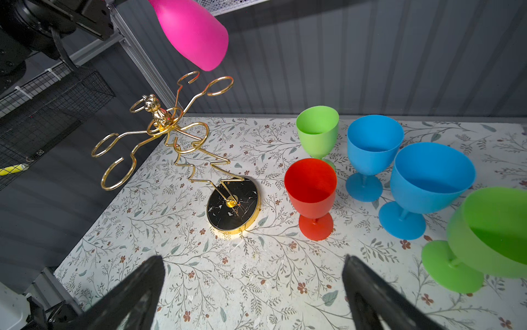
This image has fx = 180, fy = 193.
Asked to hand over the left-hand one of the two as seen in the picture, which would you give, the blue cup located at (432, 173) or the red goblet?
the red goblet
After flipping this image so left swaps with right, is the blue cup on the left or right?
left
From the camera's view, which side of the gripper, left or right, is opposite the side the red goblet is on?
left
